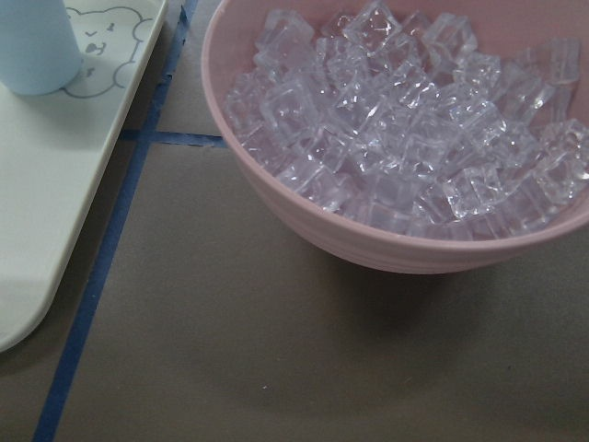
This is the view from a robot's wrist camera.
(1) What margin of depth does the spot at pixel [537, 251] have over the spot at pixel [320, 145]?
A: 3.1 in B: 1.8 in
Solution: B
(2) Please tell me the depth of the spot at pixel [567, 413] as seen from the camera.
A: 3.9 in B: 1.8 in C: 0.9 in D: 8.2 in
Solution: D
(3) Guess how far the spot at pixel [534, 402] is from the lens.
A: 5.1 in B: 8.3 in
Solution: B
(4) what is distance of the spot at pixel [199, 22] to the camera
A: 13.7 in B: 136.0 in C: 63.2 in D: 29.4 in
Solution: A
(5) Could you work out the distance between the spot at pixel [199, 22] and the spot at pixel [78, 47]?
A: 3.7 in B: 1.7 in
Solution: A
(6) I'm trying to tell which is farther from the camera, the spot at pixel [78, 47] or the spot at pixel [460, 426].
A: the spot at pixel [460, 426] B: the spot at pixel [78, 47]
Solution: B
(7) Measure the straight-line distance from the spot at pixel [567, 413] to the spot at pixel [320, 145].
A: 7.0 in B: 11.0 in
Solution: A
